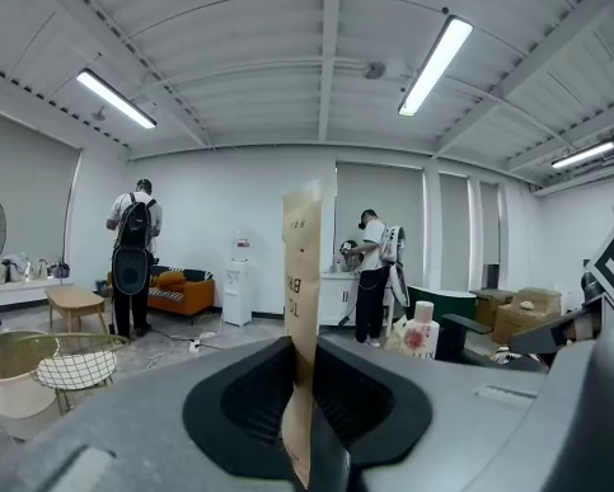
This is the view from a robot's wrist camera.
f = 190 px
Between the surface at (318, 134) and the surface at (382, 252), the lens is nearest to the surface at (382, 252).
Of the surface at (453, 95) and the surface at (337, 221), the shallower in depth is the surface at (453, 95).
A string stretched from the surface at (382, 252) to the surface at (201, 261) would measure 8.6 feet.
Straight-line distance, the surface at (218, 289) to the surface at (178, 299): 2.4 feet.
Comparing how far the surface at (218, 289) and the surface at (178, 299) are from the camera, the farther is the surface at (218, 289).
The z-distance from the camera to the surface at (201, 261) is 9.3 feet.
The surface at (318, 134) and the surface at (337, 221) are 4.6 feet apart.
